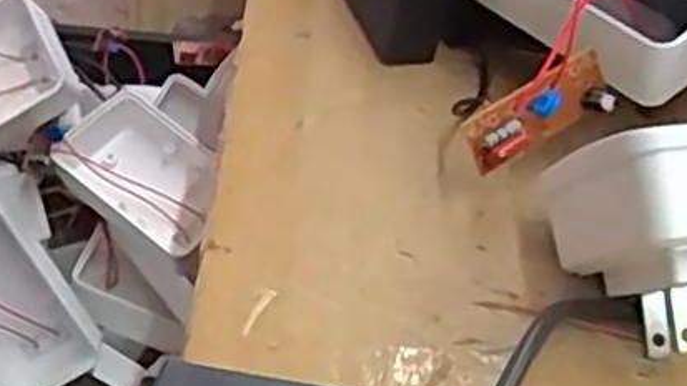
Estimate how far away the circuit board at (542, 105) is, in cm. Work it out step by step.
Edges: (469, 149), (601, 74)
Real size ≈ 4.1 cm
Size in pixels = √((601 − 469)² + (149 − 74)²) = 152 px
Focal length ≈ 1020 px
Distance = focal length × real size / size in pixels = 1020 × 4.1 / 152 = 27.5 cm
